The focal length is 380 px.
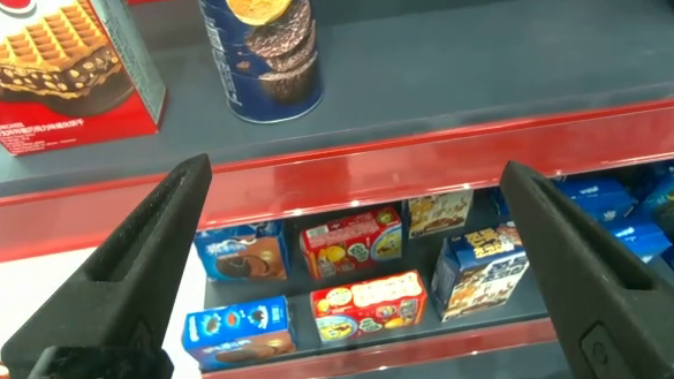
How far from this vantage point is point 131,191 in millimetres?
213

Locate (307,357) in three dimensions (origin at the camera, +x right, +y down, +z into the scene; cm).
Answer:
(-3.9, 22.1, 48.9)

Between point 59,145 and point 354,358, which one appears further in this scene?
point 354,358

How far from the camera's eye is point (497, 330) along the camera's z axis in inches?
20.42

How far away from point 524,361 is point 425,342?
0.560ft

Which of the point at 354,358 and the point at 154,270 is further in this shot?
the point at 354,358

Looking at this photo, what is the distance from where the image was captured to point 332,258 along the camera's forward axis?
54.3 cm

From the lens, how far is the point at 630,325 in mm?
73

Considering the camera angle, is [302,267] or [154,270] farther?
[302,267]

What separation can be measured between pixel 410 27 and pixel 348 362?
1.377 feet

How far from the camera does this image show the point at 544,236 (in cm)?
10.3

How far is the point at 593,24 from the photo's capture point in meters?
0.285

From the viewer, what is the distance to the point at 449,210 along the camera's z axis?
22.49 inches

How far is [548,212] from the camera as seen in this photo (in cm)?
10.1

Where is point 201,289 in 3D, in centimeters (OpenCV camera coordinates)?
(-20.5, 15.2, 56.1)

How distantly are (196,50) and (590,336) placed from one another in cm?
29.9

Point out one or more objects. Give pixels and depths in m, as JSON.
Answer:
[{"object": "waffle box", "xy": [51, 66], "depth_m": 0.192}, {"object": "grey shelf", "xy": [477, 66], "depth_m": 0.256}, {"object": "dark blue chip can", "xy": [264, 50], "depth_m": 0.197}]

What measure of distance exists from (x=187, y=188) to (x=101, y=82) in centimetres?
14.3
